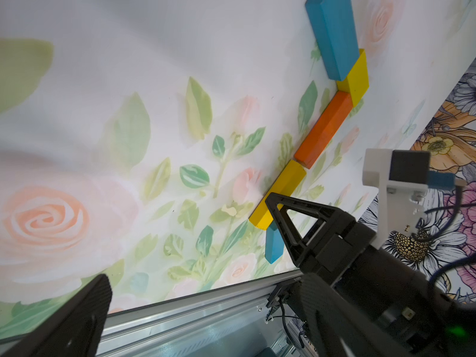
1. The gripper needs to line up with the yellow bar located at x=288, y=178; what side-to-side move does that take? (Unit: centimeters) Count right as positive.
9
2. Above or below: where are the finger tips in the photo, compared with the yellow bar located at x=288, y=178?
below
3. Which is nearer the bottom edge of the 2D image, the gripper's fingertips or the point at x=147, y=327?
the point at x=147, y=327
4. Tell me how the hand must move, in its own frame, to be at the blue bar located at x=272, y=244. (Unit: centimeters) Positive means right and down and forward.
(10, 14, 16)
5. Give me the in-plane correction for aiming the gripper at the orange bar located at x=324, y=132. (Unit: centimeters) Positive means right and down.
(13, -2)
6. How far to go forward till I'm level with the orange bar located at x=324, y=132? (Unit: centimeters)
16
